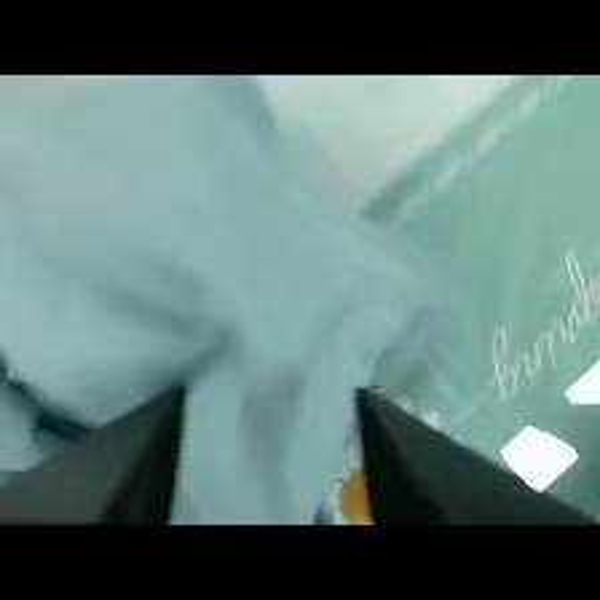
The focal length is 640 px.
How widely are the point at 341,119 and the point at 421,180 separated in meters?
0.057

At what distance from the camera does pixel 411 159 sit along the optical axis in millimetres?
361

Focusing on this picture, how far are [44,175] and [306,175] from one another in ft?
0.442

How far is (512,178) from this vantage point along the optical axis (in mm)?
373

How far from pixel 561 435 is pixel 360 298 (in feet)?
0.486

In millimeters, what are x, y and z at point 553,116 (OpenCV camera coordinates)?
(160, -114, 377)

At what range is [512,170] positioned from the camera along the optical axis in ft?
1.224

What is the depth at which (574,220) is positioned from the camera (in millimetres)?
386

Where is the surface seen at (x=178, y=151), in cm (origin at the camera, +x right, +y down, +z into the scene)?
(-5.0, -7.8, 31.7)

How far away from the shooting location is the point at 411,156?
0.361 m

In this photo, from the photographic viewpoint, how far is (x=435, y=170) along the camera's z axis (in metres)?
0.364

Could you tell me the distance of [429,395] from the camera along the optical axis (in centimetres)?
36.7

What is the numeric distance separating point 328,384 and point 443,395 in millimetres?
69

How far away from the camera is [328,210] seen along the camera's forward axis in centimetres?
34.9

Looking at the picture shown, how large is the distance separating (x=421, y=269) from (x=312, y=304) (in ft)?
0.228

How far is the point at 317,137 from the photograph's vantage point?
13.67 inches

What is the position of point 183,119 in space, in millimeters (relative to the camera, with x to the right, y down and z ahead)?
(-48, -95, 319)

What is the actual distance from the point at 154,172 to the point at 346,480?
193 mm
